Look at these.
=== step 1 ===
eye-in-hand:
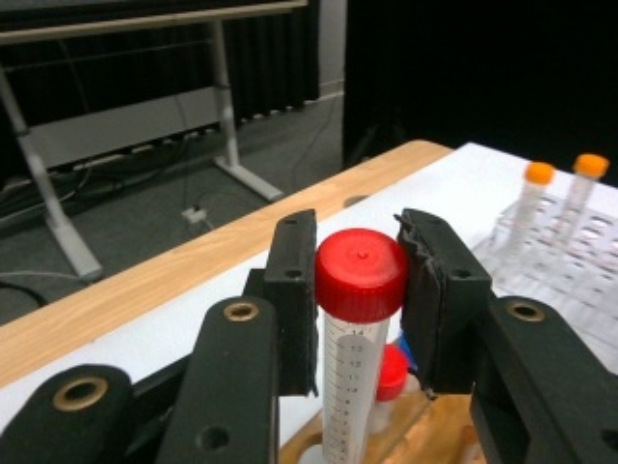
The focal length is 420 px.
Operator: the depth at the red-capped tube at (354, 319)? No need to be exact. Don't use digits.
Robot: nine centimetres
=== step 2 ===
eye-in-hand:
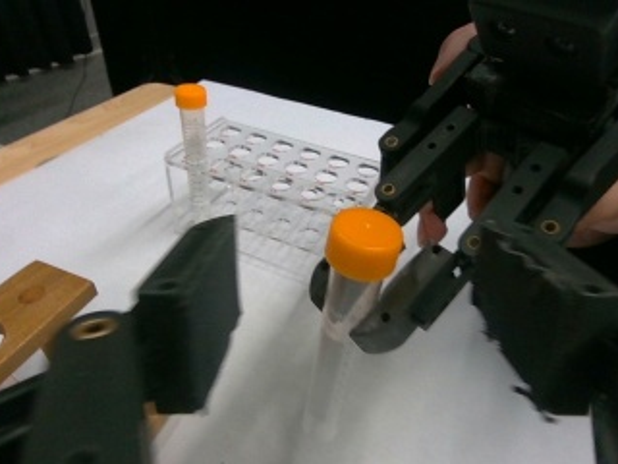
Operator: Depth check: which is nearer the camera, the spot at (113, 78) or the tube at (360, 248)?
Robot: the tube at (360, 248)
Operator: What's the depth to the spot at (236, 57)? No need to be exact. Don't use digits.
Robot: one hundred twenty-one centimetres
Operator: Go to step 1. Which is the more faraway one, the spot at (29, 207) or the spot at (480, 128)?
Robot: the spot at (29, 207)
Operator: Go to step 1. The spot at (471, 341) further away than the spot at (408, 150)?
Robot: no
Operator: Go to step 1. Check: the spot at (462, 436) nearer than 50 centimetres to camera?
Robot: yes
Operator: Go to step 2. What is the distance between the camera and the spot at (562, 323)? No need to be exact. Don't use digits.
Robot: seven centimetres
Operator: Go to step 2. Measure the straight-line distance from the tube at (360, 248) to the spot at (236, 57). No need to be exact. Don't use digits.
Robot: one hundred twenty-three centimetres
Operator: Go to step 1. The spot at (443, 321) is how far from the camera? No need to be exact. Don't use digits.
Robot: seven centimetres
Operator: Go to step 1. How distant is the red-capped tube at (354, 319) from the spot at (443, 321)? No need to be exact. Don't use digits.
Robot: two centimetres
